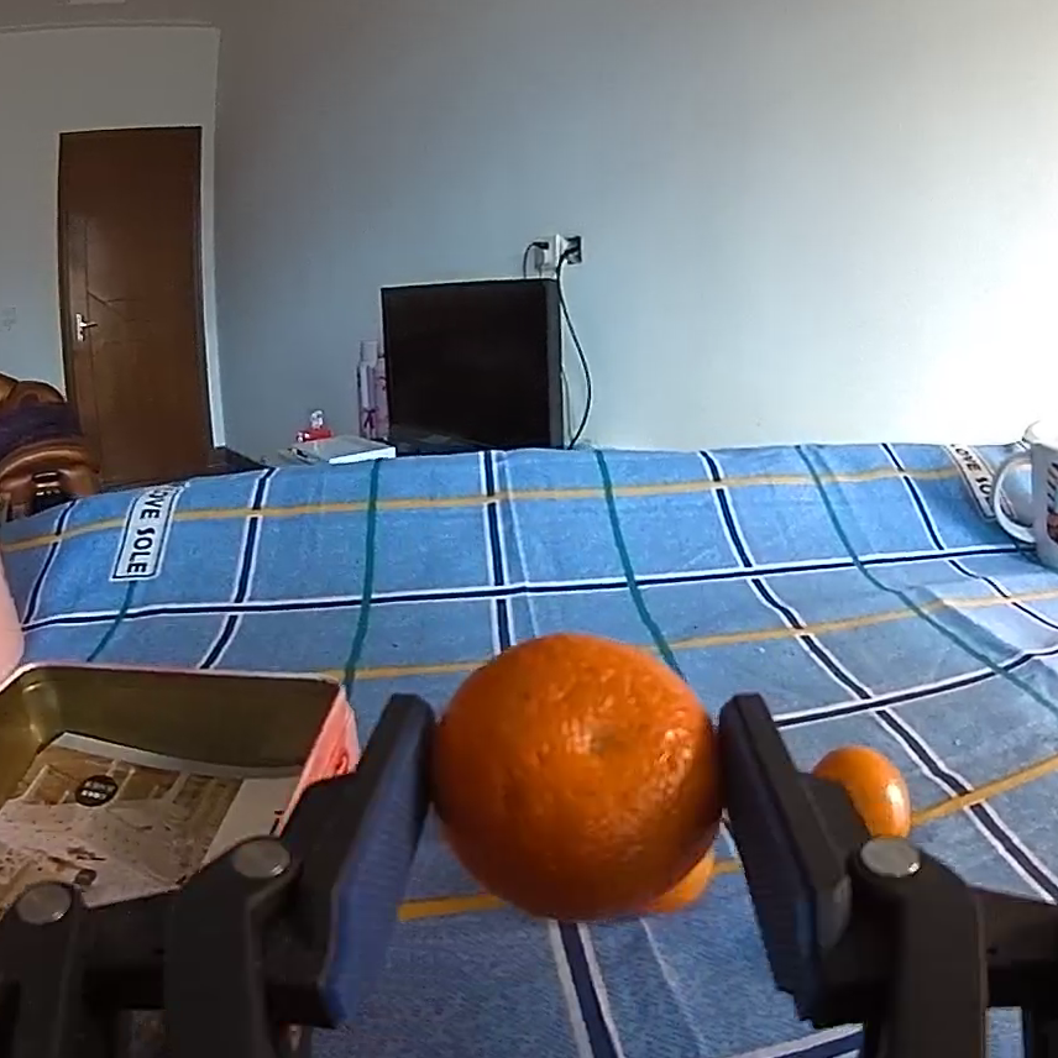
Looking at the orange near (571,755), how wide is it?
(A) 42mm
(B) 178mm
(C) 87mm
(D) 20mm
(A) 42mm
